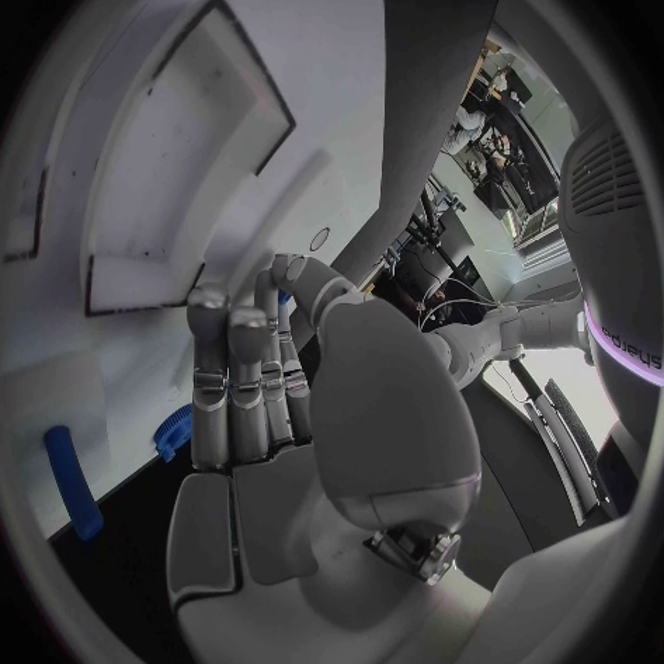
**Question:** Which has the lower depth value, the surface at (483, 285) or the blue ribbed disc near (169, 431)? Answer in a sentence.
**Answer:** Of the surface at (483, 285) and the blue ribbed disc near (169, 431), the lower depth value goes to the blue ribbed disc near (169, 431).

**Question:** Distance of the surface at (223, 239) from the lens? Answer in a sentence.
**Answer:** Looking through the camera, the surface at (223, 239) is about 8 centimetres away.

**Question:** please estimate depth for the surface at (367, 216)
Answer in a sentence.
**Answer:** Measured from the camera, the surface at (367, 216) is 22 centimetres away.

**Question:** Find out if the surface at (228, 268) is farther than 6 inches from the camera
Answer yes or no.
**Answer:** no

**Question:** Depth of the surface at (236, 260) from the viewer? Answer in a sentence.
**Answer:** The surface at (236, 260) has a depth from the camera of 9 centimetres.

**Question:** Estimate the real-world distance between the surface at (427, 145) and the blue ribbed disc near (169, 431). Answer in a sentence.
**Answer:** Between the surface at (427, 145) and the blue ribbed disc near (169, 431), the distance is 42 centimetres.

